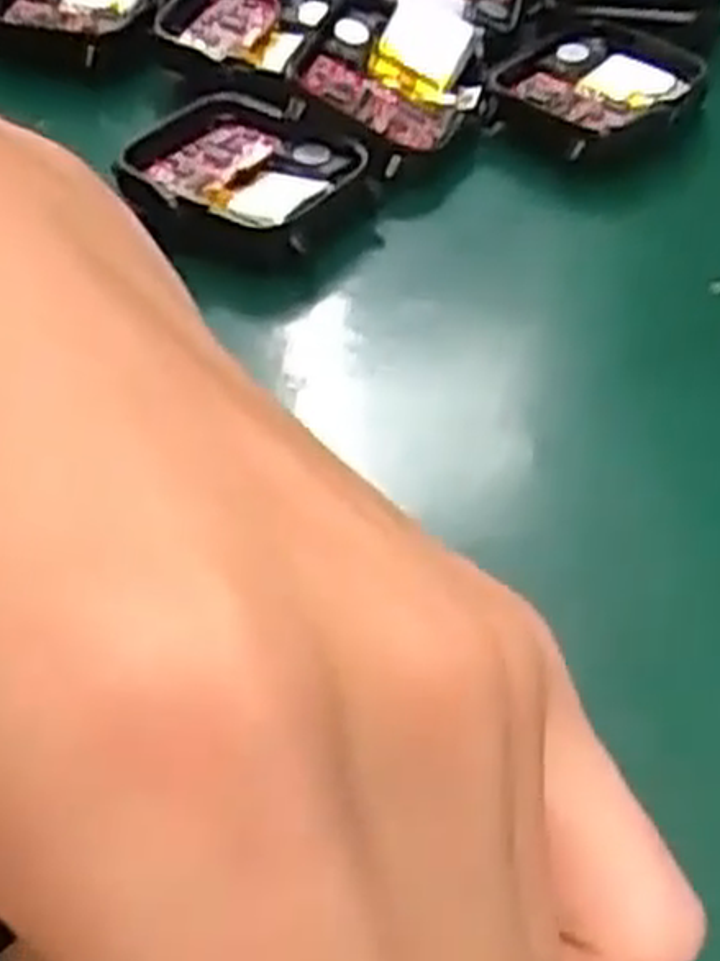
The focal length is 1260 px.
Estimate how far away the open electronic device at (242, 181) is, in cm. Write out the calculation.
Opposite edges: (121, 154), (371, 204)
True size: about 5.1 cm
Size in the image = sqrt((371 - 121)^2 + (204 - 154)^2) = 255 px
Distance = focal length * true size / size in the image = 1260 * 5.1 / 255 = 25.2 cm
